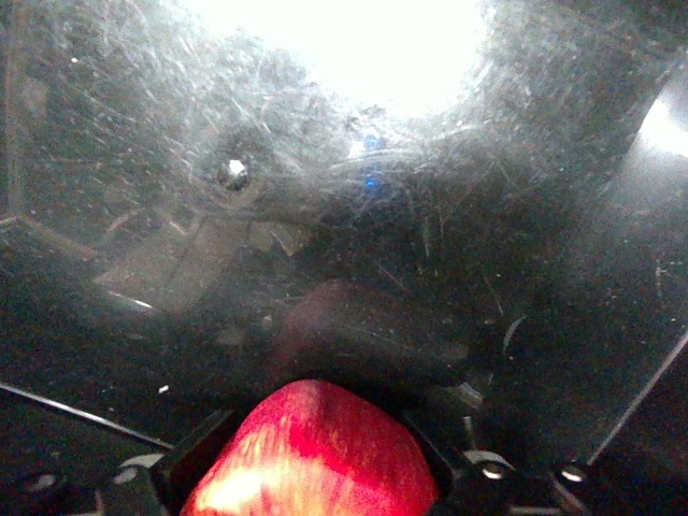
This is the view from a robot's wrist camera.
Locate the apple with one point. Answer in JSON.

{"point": [317, 456]}

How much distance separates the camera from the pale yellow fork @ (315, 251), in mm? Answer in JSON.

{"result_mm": null}

